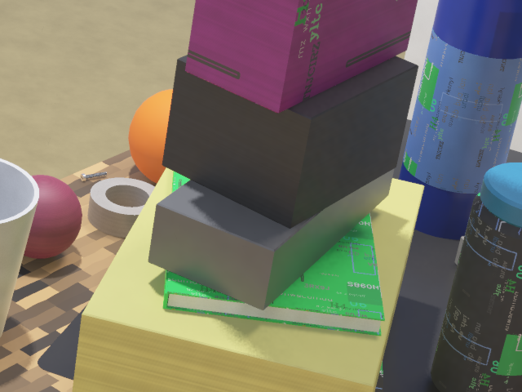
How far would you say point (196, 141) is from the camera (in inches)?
37.36

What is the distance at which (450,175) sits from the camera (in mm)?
1216

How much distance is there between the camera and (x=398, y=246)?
1037 millimetres

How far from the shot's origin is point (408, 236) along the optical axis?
3.446 feet

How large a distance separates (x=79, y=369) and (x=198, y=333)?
7.3cm

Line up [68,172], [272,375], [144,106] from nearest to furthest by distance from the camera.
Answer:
[272,375] → [144,106] → [68,172]

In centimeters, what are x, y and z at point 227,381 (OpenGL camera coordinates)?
(-1.8, -10.3, -91.6)

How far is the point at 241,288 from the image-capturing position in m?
0.926

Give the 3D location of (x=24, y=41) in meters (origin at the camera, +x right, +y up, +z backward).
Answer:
(-0.427, 0.278, -2.972)

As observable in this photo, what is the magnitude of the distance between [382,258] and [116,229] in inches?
9.03

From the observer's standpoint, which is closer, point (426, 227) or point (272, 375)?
point (272, 375)

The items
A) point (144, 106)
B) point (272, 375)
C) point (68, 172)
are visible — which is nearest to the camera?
point (272, 375)

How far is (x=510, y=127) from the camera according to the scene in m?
1.214

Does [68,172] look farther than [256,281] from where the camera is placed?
Yes

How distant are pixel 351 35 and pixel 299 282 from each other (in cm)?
14.7

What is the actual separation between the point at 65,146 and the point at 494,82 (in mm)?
1544

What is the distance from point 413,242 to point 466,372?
21.1cm

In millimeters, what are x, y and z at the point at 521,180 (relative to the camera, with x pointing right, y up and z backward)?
(158, 9, -1002)

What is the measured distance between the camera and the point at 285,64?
2.887ft

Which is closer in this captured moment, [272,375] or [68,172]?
[272,375]

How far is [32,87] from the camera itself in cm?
281.3

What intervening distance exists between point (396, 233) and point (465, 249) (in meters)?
0.054

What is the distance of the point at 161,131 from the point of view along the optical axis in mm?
1200
